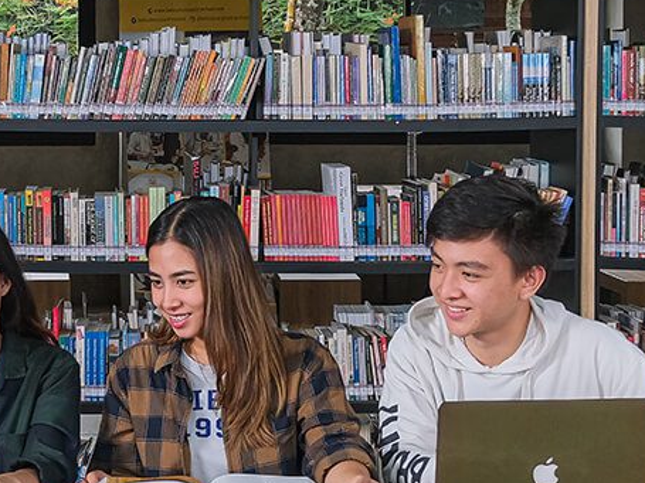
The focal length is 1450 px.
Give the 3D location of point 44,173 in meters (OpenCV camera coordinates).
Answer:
(-1.48, -0.36, 7.64)

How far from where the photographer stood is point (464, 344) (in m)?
2.97

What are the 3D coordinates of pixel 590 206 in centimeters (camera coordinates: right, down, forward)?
(86, -12, 488)

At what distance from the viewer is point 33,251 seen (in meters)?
4.74

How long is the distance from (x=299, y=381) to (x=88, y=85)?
2025mm

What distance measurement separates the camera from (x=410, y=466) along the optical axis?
2.77 m

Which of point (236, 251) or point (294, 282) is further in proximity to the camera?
point (294, 282)

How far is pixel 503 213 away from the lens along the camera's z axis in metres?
2.86

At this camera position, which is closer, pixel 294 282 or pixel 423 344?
pixel 423 344

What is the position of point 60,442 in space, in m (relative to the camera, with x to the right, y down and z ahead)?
(-0.53, 0.41, 2.89)

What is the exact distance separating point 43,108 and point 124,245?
0.53 m

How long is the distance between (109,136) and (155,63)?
2.94 meters

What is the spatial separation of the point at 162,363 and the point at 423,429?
54 cm

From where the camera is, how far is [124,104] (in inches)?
187

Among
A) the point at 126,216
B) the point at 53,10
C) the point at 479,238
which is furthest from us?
the point at 53,10

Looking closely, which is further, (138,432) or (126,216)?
(126,216)

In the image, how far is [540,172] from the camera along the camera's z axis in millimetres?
5037

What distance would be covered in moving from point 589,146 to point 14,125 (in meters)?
1.88

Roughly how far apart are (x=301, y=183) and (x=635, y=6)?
12.2 ft

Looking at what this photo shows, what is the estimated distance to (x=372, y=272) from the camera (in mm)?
4895

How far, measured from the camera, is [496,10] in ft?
35.4

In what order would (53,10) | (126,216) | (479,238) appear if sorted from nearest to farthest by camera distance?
(479,238) → (126,216) → (53,10)

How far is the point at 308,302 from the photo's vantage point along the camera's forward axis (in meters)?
5.41
